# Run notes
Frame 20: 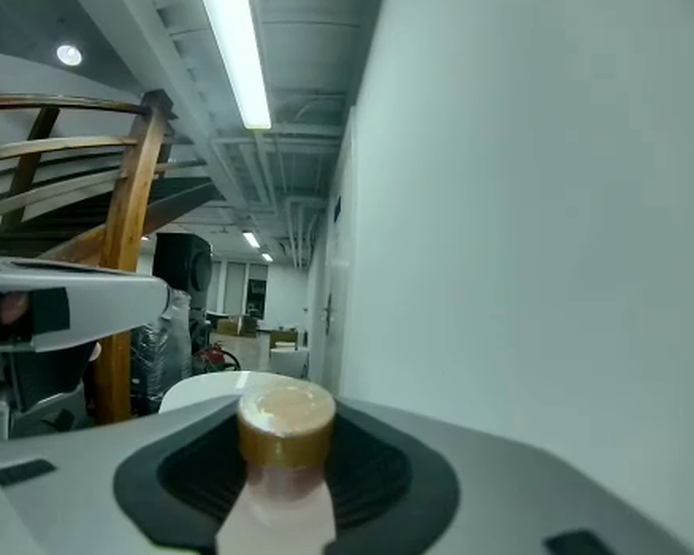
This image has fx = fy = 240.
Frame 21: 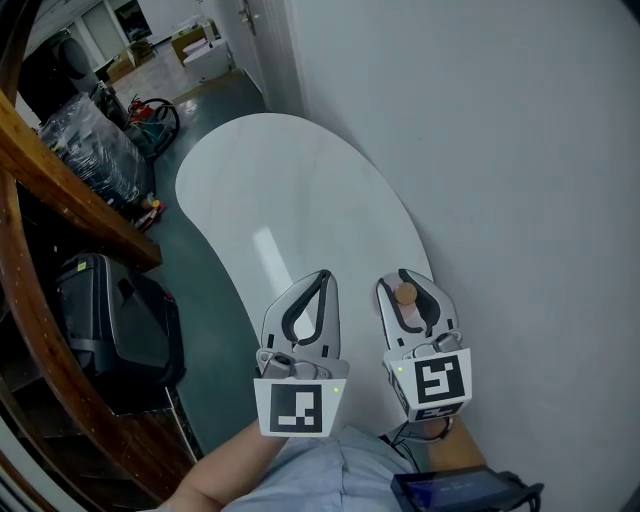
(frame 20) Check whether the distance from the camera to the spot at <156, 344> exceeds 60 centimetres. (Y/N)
Y
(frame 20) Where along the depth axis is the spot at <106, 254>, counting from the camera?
76.5 centimetres
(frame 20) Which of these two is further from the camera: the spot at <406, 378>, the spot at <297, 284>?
the spot at <297, 284>
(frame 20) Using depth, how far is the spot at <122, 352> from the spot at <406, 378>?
122.8 centimetres
